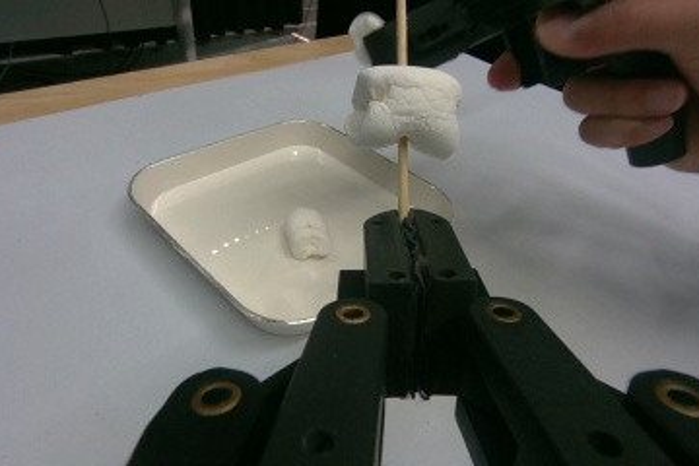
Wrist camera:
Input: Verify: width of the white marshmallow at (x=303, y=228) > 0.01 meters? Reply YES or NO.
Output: YES
